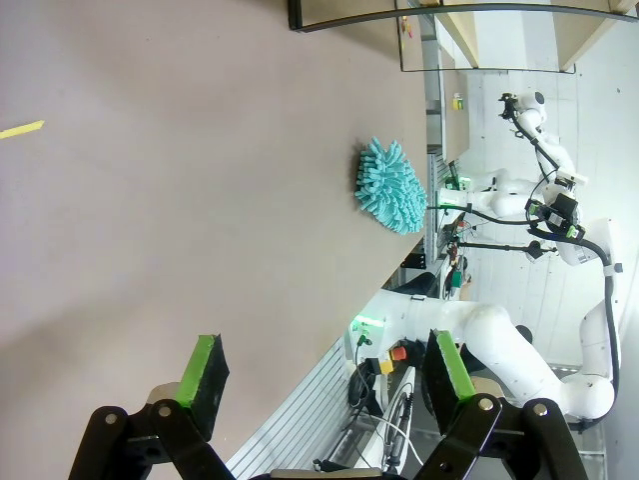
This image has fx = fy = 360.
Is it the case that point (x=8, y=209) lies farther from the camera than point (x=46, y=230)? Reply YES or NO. NO
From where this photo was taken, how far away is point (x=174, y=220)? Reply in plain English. That's 250 mm.
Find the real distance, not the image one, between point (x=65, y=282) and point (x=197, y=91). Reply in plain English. It's about 168 mm.
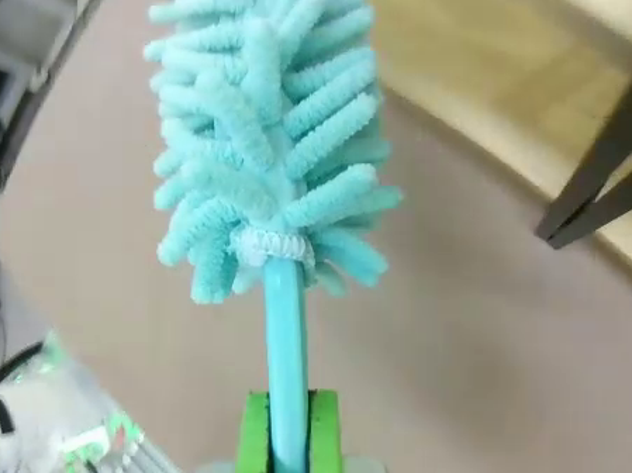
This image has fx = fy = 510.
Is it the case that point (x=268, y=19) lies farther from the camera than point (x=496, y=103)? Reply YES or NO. NO
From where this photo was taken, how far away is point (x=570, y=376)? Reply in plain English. That's 372 mm.
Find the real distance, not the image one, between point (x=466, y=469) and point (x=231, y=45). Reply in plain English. It's about 399 mm.
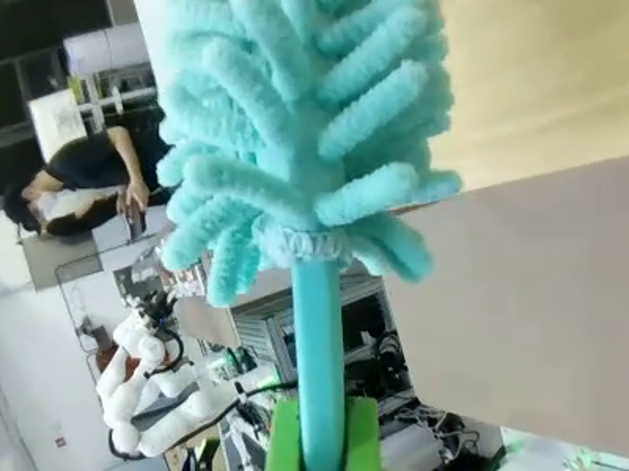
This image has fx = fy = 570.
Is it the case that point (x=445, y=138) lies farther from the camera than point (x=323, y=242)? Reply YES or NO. YES
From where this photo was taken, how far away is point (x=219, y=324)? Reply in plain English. That's 2361 mm.
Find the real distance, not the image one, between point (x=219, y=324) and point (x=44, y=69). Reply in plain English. It's about 5596 mm.
